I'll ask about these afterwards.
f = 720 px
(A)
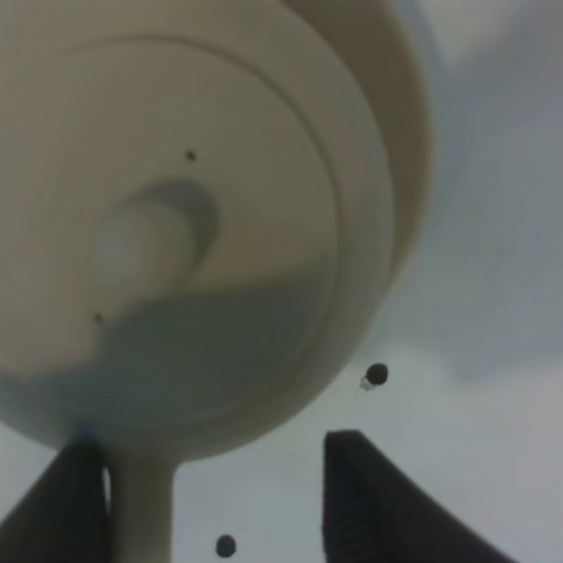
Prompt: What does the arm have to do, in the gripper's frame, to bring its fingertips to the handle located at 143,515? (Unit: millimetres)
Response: Looks like 9 mm left, 5 mm down and 5 mm back.

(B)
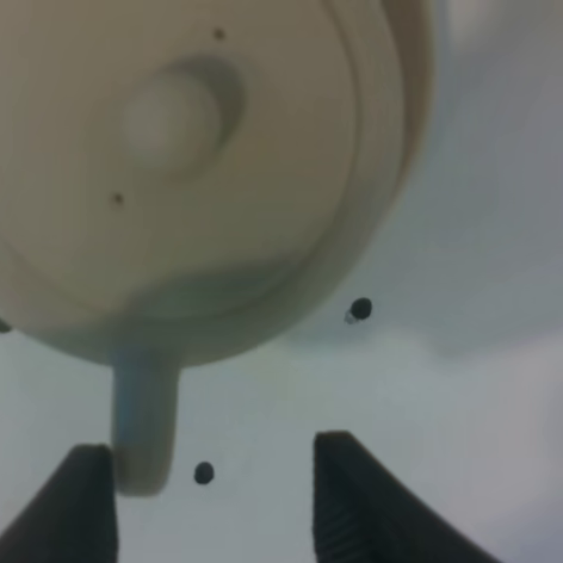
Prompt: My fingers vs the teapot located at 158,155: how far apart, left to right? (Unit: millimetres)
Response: Should be 6 mm left.

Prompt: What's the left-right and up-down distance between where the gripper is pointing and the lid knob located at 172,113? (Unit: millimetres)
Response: Needs 3 mm left and 47 mm up to point at the lid knob located at 172,113.

